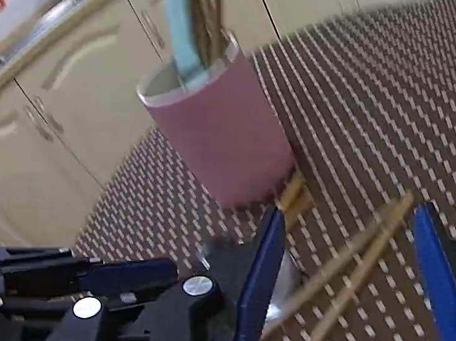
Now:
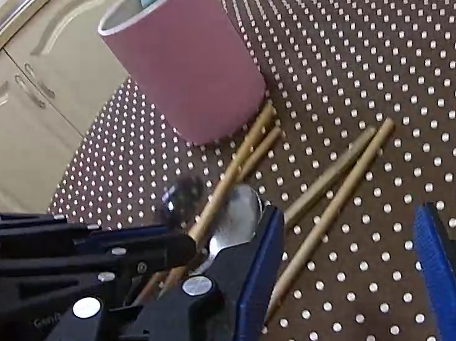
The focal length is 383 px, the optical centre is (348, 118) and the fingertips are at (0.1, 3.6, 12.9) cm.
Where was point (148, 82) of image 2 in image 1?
[184, 148]
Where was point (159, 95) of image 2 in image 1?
[193, 159]
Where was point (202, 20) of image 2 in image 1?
[241, 96]
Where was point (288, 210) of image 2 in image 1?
[319, 271]
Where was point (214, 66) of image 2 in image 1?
[247, 135]
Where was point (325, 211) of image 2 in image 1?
[354, 273]
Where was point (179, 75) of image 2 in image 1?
[217, 145]
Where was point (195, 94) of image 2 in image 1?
[227, 158]
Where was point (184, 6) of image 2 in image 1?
[225, 83]
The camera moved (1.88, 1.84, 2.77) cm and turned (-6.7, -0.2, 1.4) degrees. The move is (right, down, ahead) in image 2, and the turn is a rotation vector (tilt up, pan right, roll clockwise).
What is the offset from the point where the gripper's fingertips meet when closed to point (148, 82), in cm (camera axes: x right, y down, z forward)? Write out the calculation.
Same point in image 1: (184, 148)
Lens distortion: too large to triangulate
Estimated depth ~ 22.7 cm
Right of the camera ~ -13.2 cm
Down from the camera ~ -2.4 cm
From the fingertips = (right, down, depth) - fingertips = (-13.2, -2.4, 22.7) - (0.1, 3.6, 12.9) = (-13.3, -6.0, 9.8) cm
Between the fingers? no
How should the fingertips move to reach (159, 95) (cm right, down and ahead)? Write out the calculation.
Same point in image 1: (193, 159)
Lens distortion: too large to triangulate
Estimated depth ~ 23.6 cm
Right of the camera ~ -12.8 cm
Down from the camera ~ -1.5 cm
From the fingertips = (right, down, depth) - fingertips = (-12.8, -1.5, 23.6) - (0.1, 3.6, 12.9) = (-12.9, -5.1, 10.7) cm
Between the fingers? no
